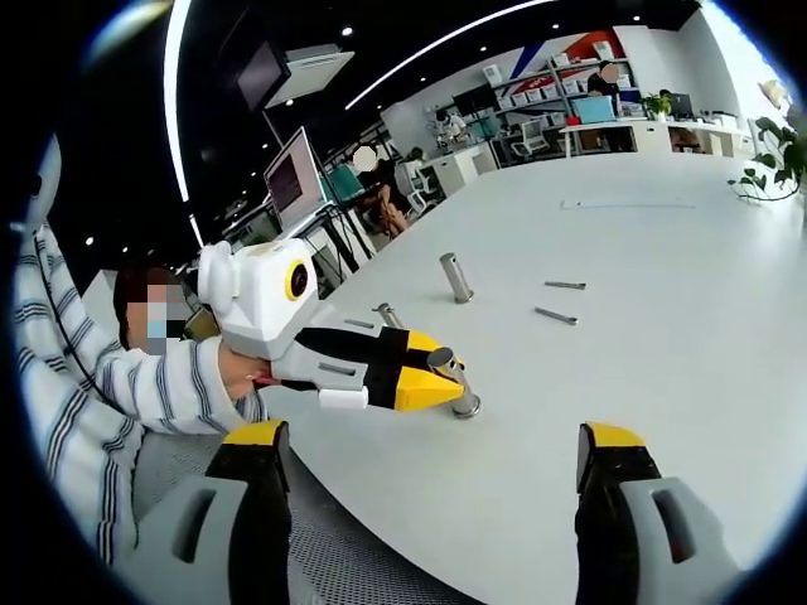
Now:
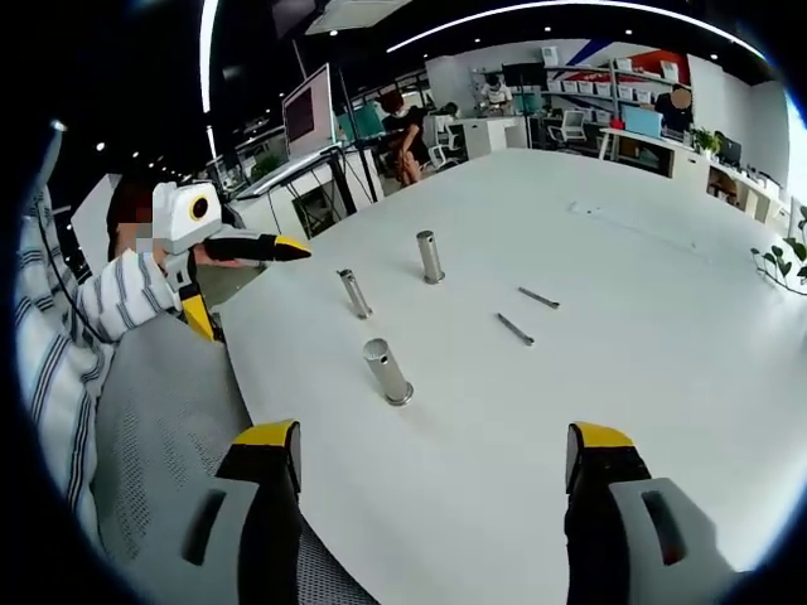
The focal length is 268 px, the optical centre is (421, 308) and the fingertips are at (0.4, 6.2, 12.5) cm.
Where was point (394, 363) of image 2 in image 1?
[461, 374]
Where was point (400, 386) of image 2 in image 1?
[467, 398]
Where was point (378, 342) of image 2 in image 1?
[444, 349]
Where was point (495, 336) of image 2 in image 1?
[540, 327]
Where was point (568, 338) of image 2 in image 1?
[604, 309]
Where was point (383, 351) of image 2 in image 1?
[450, 356]
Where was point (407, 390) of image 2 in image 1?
[475, 401]
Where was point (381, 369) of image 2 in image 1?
[452, 375]
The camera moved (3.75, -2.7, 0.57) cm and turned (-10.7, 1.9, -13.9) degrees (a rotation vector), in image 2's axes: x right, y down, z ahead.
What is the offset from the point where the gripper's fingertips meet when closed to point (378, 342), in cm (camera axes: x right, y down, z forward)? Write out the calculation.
Same point in image 1: (444, 349)
Lens distortion: small
Corrected for the turn = (444, 349) rotated by (10.7, -1.9, 13.9) degrees = (431, 302)
Disparity in x = 431 - 378 = 53 px
Pixels from centre = 431 - 421 = 10 px
Depth = (focal length × move right - pixels from centre × move ahead) / disparity = (268 × 3.75 - 10 × 0.57) / 53 = (1005 - 5.7) / 53 = 999.3 / 53 = 18.9 cm
Right of the camera = (x - centre x) × depth / focal length = (378 - 421) × 18.9 / 268 = -3.0 cm
Down from the camera = (y - centre y) × depth / focal length = (342 - 308) × 18.9 / 268 = 2.4 cm
Offset = (right, down, depth) - fingertips = (-3.0, 2.4, 18.9) - (0.4, 6.2, 12.5) = (-3.4, -3.8, 6.4) cm
Between the fingers? no
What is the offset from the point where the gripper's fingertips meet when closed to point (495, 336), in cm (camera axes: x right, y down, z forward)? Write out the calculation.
Same point in image 1: (540, 327)
Lens distortion: too large to triangulate
Depth ≈ 24.8 cm
Right of the camera ≈ 7.1 cm
Down from the camera ≈ 2.7 cm
Offset = (right, down, depth) - fingertips = (7.1, 2.7, 24.8) - (0.4, 6.2, 12.5) = (6.7, -3.5, 12.3) cm
Between the fingers? no
